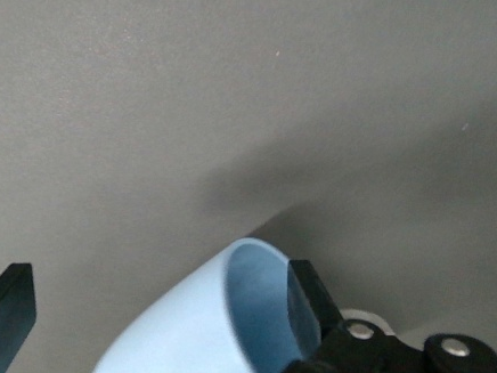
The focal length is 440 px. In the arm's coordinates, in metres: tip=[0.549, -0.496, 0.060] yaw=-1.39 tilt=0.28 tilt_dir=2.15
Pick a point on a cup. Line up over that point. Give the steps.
Cup: pixel (187, 347)
Spot straight below the gripper: (204, 217)
Gap right in the picture ≈ 0.011 m, after correcting for the viewing angle (in raw pixels, the point is left of the landing spot)
Gap up in the picture ≈ -0.016 m
Picture right, in the arm's axes = (cos(yaw), sin(yaw)) = (cos(-1.39), sin(-1.39)) = (0.180, -0.984)
Picture up, in the arm's axes = (-sin(yaw), cos(yaw)) = (0.984, 0.180)
Move = gap right × picture right + gap up × picture up = 0.011 × (0.180, -0.984) + (-0.016) × (0.984, 0.180) = (-0.014, -0.014) m
Goal = tip + move = (0.549, -0.496) + (-0.014, -0.014) = (0.535, -0.510) m
Length of the move = √((-0.014)² + (-0.014)²) = 0.01980 m
Lined up to begin with (within 0.02 m)? 0.01980 < 0.02, so yes
